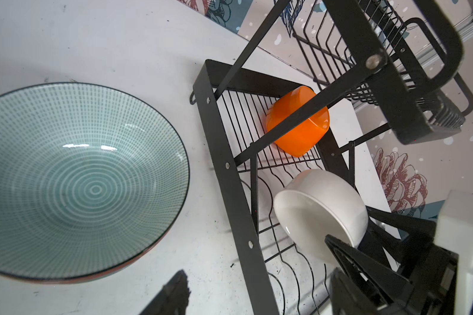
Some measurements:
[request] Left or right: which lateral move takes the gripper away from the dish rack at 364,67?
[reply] left
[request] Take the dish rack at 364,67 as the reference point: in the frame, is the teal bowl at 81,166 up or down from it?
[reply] down
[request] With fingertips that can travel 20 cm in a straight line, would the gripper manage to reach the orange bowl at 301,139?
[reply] nope
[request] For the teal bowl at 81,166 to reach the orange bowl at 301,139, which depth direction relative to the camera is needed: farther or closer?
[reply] farther
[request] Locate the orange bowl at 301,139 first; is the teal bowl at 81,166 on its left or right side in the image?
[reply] left
